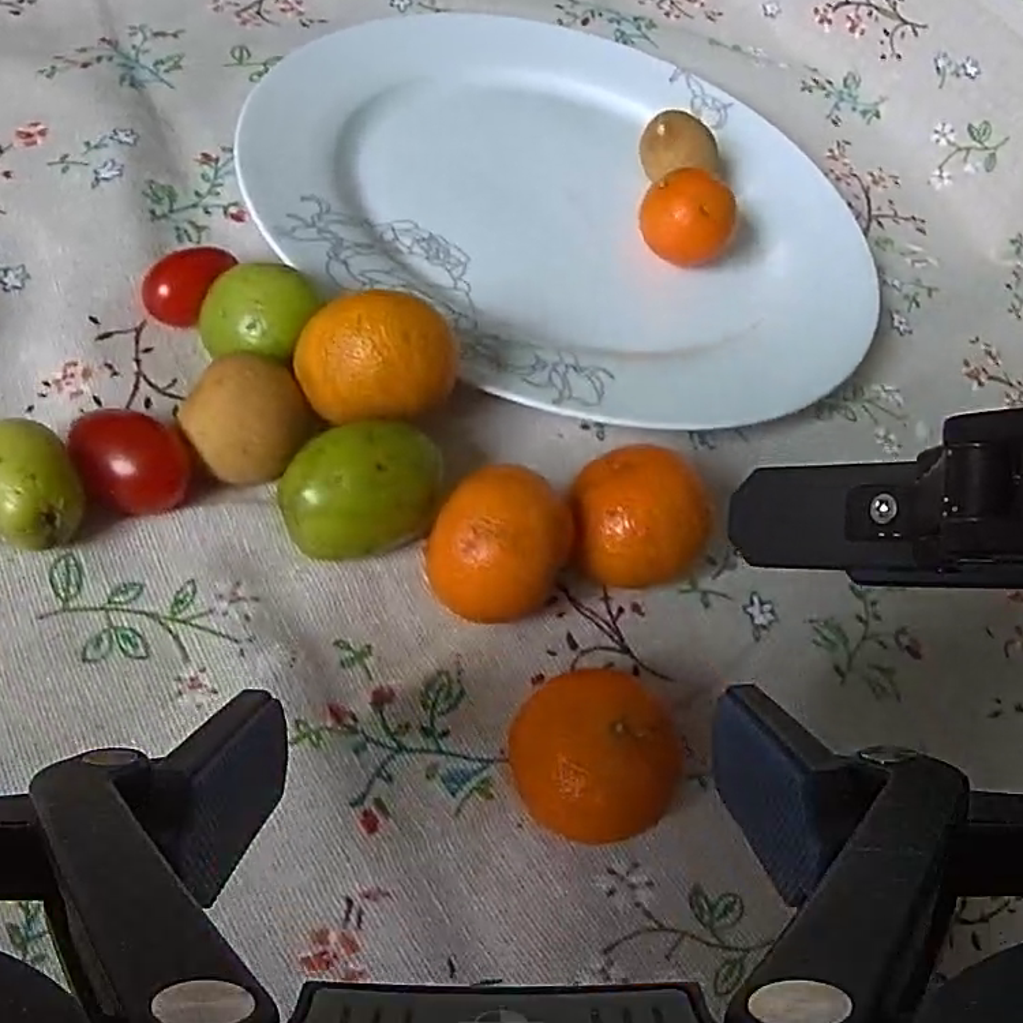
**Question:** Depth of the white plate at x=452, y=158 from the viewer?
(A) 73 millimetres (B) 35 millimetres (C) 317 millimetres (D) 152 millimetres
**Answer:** C

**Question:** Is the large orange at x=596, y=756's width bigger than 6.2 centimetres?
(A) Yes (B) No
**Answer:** B

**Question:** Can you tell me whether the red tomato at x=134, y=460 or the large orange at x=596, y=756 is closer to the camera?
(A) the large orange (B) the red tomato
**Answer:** A

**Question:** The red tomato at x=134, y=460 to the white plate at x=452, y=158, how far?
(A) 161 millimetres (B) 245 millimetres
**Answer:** A

